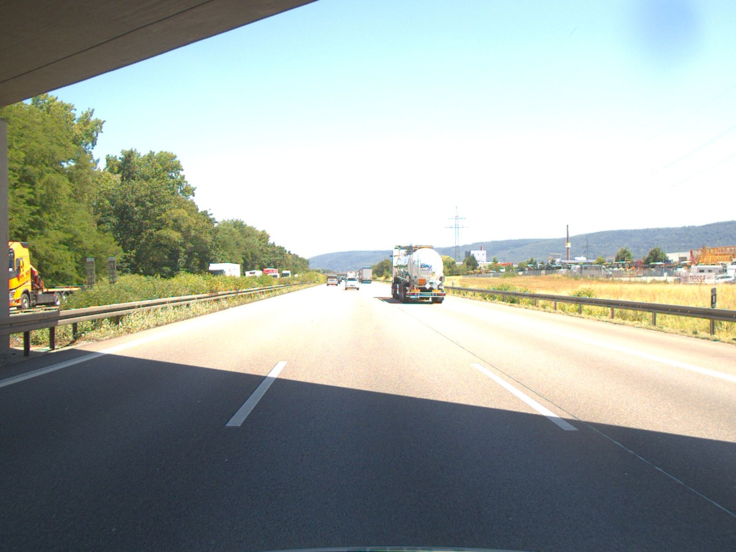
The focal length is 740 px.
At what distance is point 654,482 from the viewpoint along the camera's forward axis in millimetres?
5647

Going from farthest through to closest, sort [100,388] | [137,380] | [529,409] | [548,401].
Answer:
[137,380], [100,388], [548,401], [529,409]

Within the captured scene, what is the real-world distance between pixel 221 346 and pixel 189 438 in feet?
29.6

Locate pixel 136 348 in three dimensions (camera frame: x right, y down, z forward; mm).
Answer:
(-4745, 1425, 15206)

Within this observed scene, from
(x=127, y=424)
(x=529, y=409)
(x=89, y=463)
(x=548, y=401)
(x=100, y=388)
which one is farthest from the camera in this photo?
(x=100, y=388)

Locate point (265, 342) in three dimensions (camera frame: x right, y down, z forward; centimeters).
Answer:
(-235, 145, 1695)

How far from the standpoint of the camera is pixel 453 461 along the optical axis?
6186 millimetres

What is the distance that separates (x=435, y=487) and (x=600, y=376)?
7056mm

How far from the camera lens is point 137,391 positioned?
977 centimetres

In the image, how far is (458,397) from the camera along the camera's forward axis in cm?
949

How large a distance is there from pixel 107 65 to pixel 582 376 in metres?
9.25

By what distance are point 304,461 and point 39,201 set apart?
227ft

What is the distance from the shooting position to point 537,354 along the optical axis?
49.5ft

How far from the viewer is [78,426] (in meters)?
7.45

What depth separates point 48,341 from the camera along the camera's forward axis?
17521 millimetres

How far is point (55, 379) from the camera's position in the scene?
424 inches

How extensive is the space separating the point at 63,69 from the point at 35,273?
1383 inches

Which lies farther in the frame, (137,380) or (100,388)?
(137,380)

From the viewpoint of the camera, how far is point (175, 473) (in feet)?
18.9

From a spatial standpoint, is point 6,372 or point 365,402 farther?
point 6,372

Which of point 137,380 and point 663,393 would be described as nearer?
point 663,393

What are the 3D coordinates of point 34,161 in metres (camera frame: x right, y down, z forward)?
(-31.23, -10.26, 69.44)

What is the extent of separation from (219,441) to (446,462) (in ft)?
7.04
